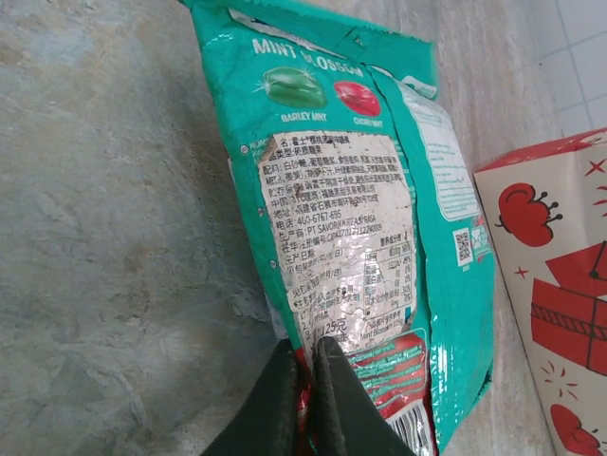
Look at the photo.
Of point <50, 327> and point <552, 83>, the one nearer the lens is point <50, 327>.
The camera is separated from point <93, 440> by 76 mm.
Looking through the camera, point <185, 180> is about 101 mm away.
The vector from point <93, 440> to point <372, 117> has a length of 103 mm.
Point <372, 117> is at a depth of 106 mm.
The distance from the camera to point <490, 18> exceeds that to point <325, 219> by 243 mm.
